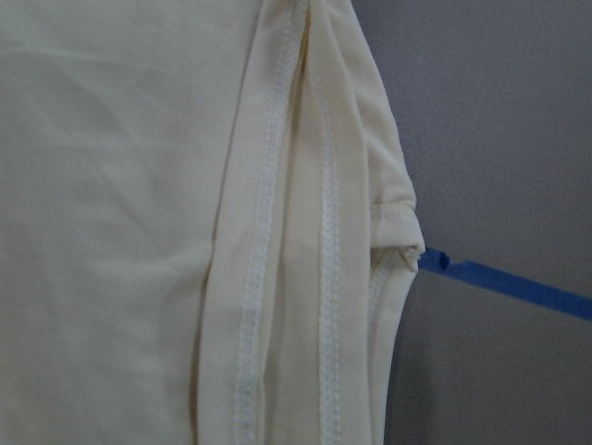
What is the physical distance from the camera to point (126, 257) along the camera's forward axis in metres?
0.159

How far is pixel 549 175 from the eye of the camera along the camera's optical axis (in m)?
0.220

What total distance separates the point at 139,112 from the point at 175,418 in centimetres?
11.3

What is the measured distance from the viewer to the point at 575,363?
0.634 ft

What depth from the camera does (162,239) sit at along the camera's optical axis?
0.165 metres

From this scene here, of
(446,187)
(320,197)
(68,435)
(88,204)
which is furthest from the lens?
(446,187)

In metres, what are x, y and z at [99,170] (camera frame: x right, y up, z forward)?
(-0.071, 0.019, 0.167)

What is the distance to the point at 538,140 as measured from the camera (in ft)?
0.740

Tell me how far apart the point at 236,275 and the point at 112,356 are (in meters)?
0.049

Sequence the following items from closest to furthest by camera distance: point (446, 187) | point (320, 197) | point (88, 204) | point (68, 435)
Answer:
point (68, 435) < point (88, 204) < point (320, 197) < point (446, 187)

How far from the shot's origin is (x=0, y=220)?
0.155 m

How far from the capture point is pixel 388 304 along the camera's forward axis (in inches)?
7.17

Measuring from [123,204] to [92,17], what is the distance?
0.083 metres

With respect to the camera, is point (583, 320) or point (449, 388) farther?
point (583, 320)

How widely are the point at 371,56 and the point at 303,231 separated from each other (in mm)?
85

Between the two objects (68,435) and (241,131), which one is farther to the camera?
(241,131)

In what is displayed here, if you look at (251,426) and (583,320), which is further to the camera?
(583,320)

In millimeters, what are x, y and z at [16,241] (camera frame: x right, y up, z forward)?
(-93, -6, 153)

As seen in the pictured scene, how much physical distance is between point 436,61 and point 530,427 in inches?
6.65

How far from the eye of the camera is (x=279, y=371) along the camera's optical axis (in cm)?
16.2

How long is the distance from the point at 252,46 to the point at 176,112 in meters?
0.050

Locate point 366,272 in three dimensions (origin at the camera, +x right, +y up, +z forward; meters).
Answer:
(0.027, -0.019, 0.176)

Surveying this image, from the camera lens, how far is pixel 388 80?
21.8 centimetres
